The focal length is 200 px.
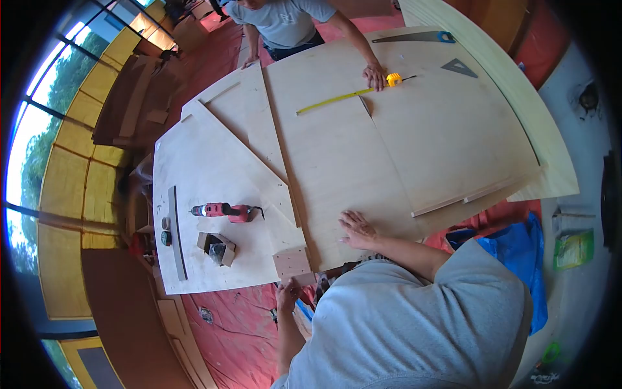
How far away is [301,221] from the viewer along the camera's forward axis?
82.1cm

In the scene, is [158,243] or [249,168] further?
[158,243]

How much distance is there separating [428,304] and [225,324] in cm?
214.7

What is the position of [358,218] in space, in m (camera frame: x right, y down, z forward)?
(0.171, 0.066, 0.729)

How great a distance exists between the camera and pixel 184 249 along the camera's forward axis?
0.98m

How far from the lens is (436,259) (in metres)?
0.38

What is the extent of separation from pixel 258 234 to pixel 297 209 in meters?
0.21

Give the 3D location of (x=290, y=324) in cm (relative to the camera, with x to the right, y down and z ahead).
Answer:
(-7.4, 42.5, 59.1)

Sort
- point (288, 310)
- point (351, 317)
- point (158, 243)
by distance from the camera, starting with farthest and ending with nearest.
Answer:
point (158, 243) → point (288, 310) → point (351, 317)

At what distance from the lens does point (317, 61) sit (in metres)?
0.92

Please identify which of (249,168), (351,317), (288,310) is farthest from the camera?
(249,168)

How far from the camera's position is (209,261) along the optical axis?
918 millimetres

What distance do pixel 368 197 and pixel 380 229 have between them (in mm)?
138

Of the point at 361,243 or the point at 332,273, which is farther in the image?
the point at 332,273

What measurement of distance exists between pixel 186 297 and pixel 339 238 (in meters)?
2.06

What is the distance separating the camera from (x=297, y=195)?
851 millimetres

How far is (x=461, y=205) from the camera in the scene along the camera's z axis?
0.63m

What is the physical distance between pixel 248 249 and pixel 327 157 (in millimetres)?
542

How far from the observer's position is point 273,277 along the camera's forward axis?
2.618 ft

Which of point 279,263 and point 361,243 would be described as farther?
point 279,263

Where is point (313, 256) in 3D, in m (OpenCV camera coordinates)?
(0.006, 0.221, 0.784)

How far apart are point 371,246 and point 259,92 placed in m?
0.97

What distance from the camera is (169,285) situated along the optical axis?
0.97 m
